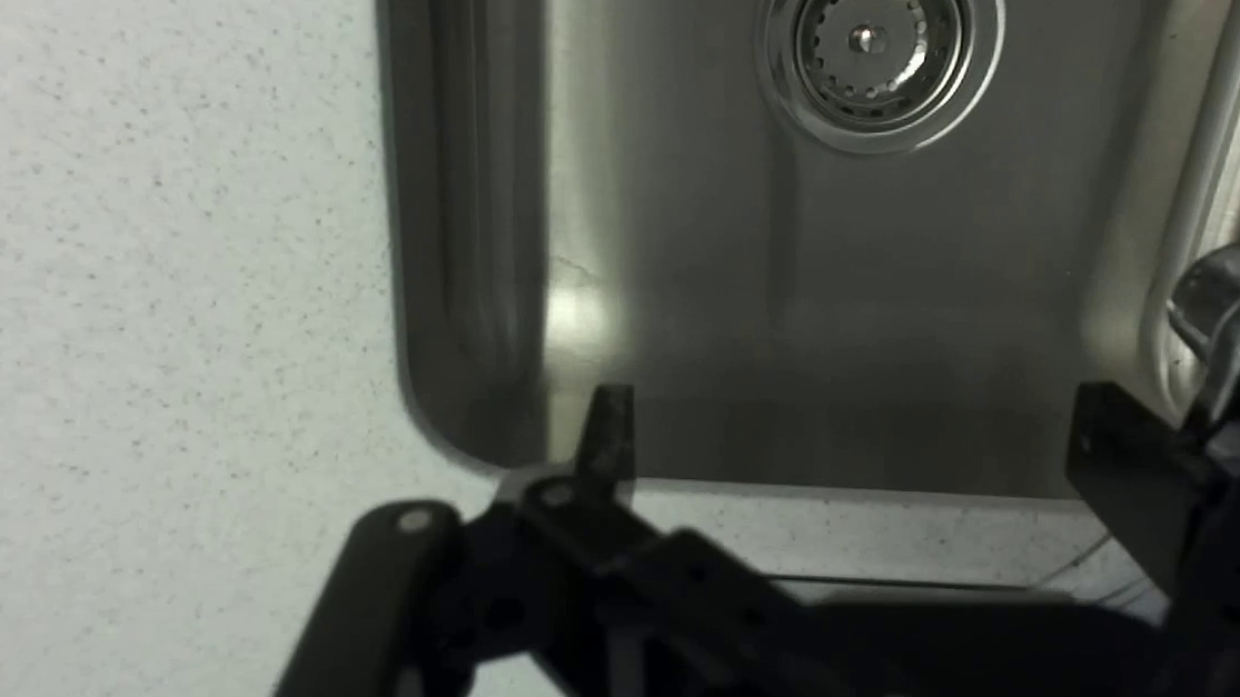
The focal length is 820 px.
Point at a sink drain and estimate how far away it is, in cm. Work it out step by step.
Pixel: (883, 13)
Endpoints: (761, 33), (1002, 33)
Size in the image = 1002 - 761 = 241 px
Real size ≈ 11.8 cm
Distance = focal length * real size / size in the image = 820 * 11.8 / 241 = 40.1 cm
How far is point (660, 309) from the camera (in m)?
0.44
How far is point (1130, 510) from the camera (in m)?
0.14
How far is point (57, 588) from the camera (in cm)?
32.2
